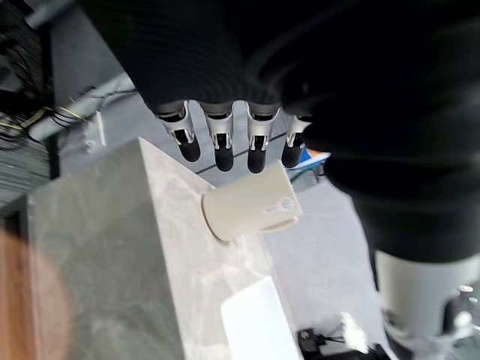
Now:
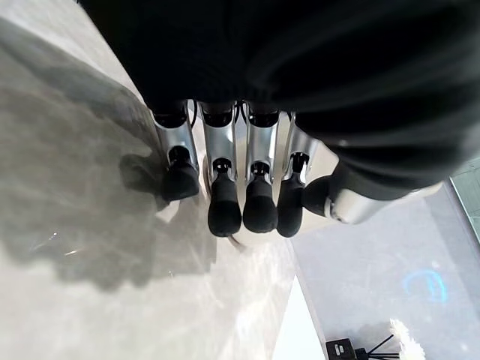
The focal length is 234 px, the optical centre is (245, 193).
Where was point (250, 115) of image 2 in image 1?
on the gripper
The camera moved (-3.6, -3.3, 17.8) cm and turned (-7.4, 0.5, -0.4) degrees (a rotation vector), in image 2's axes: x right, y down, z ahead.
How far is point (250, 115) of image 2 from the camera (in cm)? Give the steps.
Match in image 1: it moves with the camera, so can't triangulate
Depth ≈ 11.6 cm
